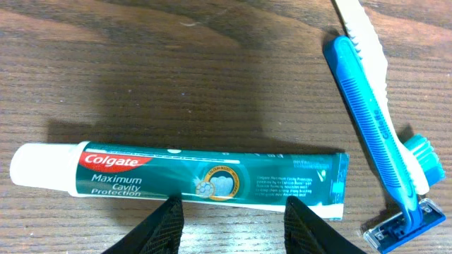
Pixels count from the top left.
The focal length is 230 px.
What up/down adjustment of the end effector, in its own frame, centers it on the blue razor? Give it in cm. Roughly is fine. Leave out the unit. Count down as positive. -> 2
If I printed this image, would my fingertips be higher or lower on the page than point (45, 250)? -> higher
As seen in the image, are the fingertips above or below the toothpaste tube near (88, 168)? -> below
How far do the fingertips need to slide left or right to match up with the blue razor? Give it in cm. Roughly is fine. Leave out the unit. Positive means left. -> -10
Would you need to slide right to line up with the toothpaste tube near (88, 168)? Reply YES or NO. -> NO
